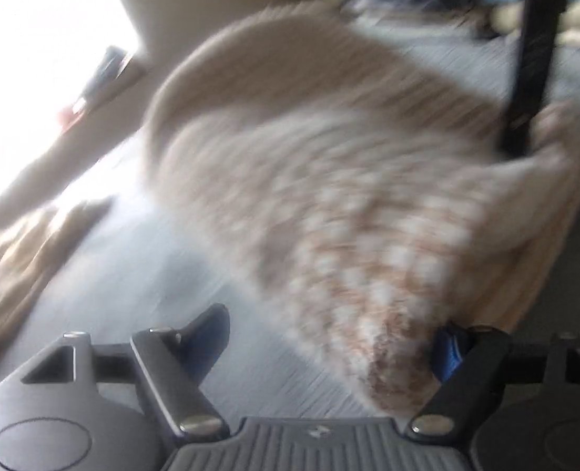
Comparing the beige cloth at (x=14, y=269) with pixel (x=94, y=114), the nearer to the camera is the beige cloth at (x=14, y=269).
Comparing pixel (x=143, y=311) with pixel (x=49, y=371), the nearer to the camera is pixel (x=49, y=371).
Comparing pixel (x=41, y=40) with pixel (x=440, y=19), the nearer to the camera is pixel (x=440, y=19).
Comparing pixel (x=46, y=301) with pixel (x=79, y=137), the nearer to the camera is pixel (x=46, y=301).
